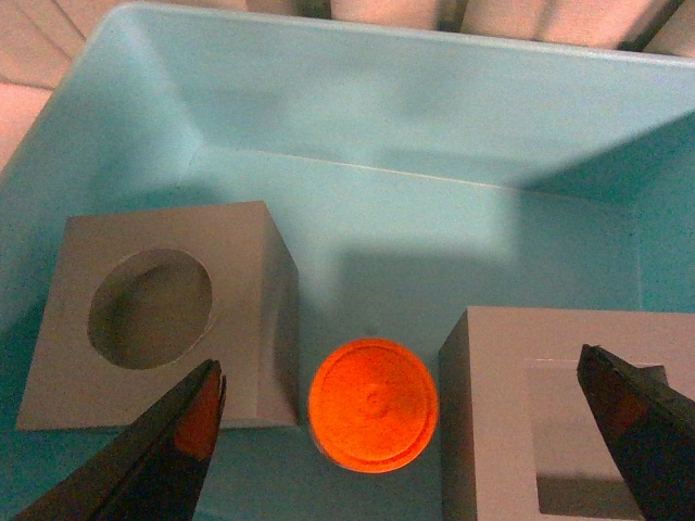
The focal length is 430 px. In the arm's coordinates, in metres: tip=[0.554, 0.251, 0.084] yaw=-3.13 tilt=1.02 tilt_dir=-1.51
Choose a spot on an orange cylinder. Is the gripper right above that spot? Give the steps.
Orange cylinder: pixel (375, 404)
Where the gripper would land: (379, 411)
Offset right in the picture: about -0.002 m
Offset up in the picture: about 0.003 m
Picture right, in the arm's axes = (cos(yaw), sin(yaw)) = (cos(-3.13), sin(-3.13)) = (-1.000, -0.012)
Picture up, in the arm's axes = (-sin(yaw), cos(yaw)) = (0.012, -1.000)
Move = offset right * picture right + offset up * picture up = -0.002 * (-1.000, -0.012) + 0.003 * (0.012, -1.000) = (0.002, -0.003) m
New position = tip + move = (0.554, 0.251) + (0.002, -0.003) = (0.556, 0.248) m
Length of the move = sqrt(0.002^2 + (-0.003)^2) = 0.004 m
Lined up (within 0.02 m)? 0.004 < 0.02, so yes
